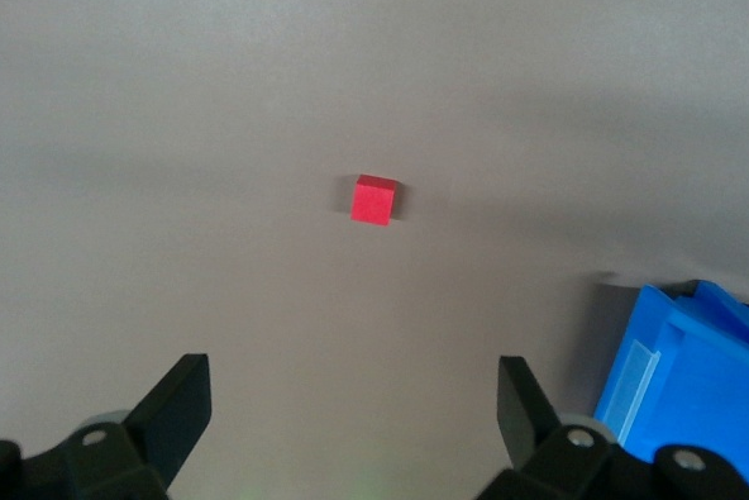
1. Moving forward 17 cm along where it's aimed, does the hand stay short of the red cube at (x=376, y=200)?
yes
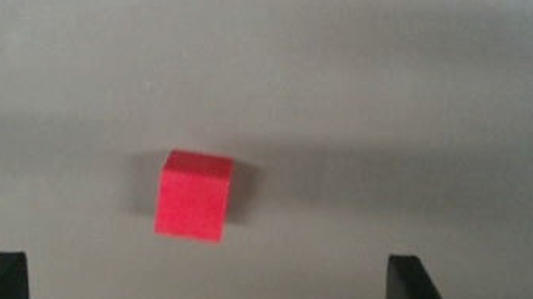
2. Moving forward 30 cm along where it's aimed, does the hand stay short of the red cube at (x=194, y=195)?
no
